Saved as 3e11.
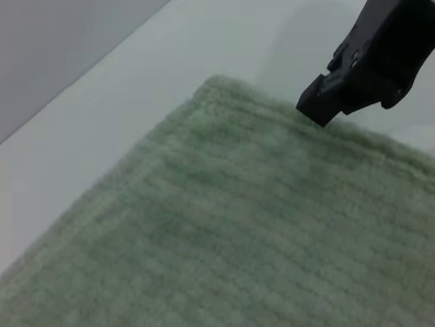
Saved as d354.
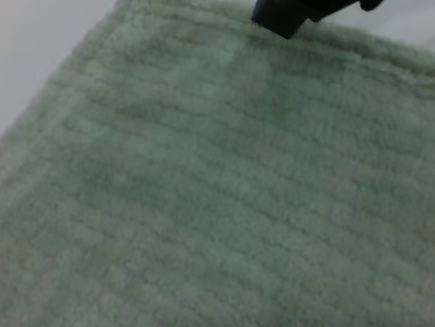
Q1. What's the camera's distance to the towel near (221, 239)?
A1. about 25.4 cm

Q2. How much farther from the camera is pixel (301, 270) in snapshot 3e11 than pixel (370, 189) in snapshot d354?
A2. 7.7 cm

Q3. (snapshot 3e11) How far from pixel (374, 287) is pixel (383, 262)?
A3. about 1.4 cm

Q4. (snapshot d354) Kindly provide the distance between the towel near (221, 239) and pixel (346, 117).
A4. about 7.0 cm

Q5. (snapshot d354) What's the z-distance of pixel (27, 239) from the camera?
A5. about 27.2 cm

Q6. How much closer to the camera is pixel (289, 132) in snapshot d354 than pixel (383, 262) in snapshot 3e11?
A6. 5.2 cm

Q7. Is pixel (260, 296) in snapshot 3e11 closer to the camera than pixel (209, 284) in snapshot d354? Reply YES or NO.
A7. NO

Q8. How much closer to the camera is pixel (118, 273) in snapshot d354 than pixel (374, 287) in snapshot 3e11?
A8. 6.1 cm

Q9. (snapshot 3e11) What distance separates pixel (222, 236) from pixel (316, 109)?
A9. about 8.6 cm

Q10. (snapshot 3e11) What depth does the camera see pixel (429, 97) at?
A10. about 39.2 cm

